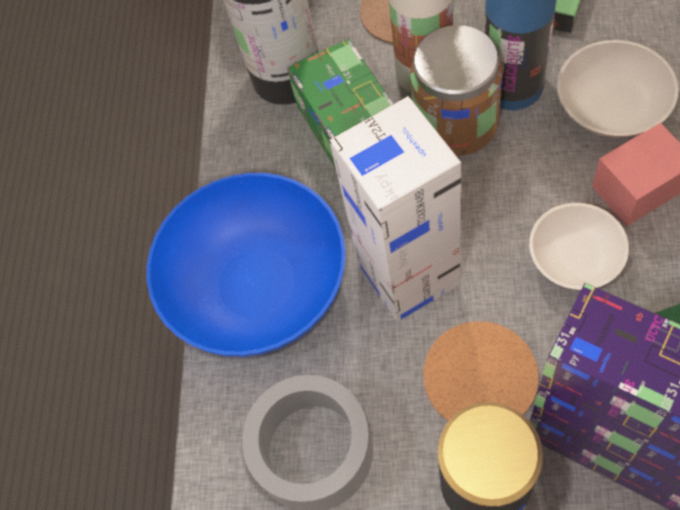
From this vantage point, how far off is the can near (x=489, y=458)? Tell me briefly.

Maybe 60.9cm.

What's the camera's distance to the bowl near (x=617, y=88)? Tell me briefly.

It's roughly 85.6cm from the lens.

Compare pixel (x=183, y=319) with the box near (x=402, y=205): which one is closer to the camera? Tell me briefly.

Going with the box near (x=402, y=205).

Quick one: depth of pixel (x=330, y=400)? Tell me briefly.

I'd say 71.9cm.

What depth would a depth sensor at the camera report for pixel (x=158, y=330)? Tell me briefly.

179.8cm.

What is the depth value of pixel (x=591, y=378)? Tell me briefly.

Close to 53.4cm.

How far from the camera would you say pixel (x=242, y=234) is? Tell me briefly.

Maybe 83.0cm.

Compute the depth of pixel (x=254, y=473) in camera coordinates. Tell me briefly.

Pixel (x=254, y=473) sits about 68.7cm away.

